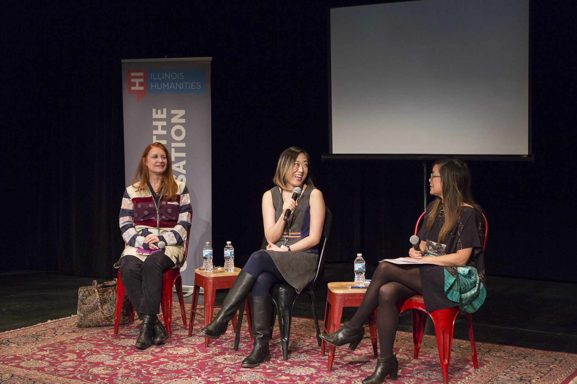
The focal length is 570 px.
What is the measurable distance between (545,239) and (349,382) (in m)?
3.59

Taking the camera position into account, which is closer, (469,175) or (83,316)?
(469,175)

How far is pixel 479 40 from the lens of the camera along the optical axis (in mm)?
4555

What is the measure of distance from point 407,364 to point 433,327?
926 mm

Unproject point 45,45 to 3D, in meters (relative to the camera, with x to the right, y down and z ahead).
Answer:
(-2.59, -1.56, 6.04)

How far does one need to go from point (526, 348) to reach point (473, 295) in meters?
0.84

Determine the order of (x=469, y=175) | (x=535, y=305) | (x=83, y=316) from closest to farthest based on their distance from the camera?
(x=469, y=175)
(x=83, y=316)
(x=535, y=305)

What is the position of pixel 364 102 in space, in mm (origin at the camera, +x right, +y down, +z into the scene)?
(684, -804, 5074)

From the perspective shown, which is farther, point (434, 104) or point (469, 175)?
point (434, 104)

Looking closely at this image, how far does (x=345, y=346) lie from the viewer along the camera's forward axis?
336cm

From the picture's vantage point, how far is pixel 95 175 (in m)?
5.90

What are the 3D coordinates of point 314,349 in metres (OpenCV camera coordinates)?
(0.15, 0.92, 3.28)

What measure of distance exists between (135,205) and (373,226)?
10.9ft

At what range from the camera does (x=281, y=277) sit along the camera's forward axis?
316cm

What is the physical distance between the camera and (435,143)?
15.8 ft

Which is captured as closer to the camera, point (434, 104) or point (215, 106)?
point (434, 104)

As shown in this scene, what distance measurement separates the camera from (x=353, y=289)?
3.00 meters

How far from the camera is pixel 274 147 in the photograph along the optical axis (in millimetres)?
6762

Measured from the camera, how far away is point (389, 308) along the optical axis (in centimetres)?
279

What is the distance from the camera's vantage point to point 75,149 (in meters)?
6.00

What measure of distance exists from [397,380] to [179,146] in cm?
283

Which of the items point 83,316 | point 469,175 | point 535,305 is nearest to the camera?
point 469,175

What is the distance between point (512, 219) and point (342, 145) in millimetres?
1940
